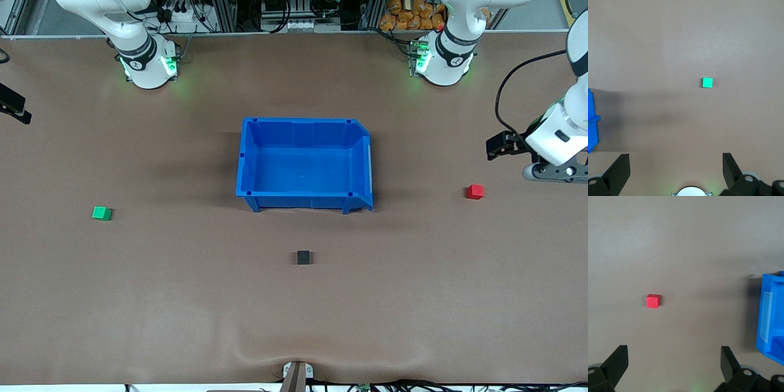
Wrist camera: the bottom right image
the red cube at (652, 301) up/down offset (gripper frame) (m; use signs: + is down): -0.018
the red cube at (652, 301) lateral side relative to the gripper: left
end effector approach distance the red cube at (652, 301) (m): 0.316
